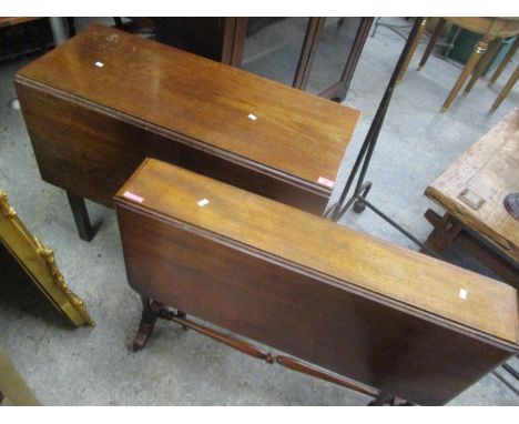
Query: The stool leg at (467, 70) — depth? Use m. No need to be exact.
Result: 2.6
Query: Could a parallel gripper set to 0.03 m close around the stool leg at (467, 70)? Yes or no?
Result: No.
